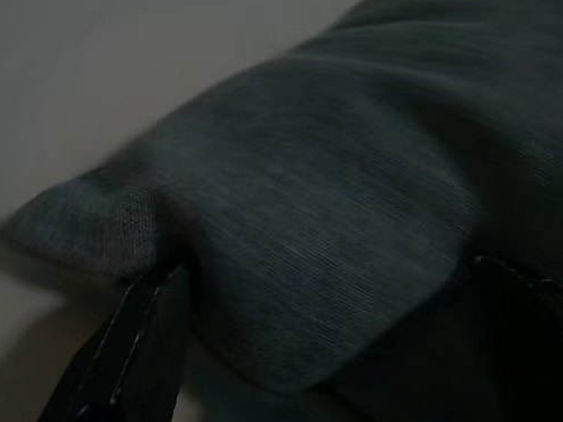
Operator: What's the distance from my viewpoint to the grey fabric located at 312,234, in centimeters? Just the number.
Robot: 10
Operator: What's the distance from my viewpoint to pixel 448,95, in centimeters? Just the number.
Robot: 10
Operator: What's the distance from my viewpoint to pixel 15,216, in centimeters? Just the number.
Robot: 12
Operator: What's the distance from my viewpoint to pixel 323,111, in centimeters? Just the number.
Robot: 11
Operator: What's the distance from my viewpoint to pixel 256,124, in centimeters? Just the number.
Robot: 11
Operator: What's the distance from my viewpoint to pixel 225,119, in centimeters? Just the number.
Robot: 11
